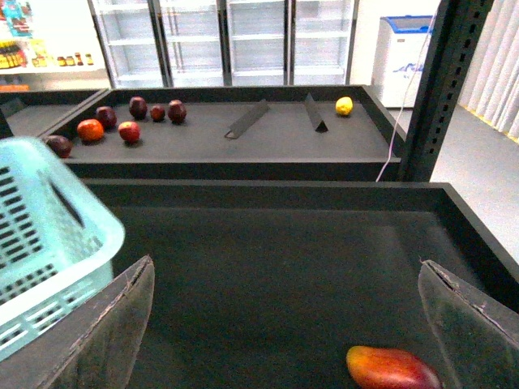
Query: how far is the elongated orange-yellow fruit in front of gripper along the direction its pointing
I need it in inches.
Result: About 7.2 inches
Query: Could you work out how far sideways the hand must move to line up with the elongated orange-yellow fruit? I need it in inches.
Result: 6.6 inches to the right
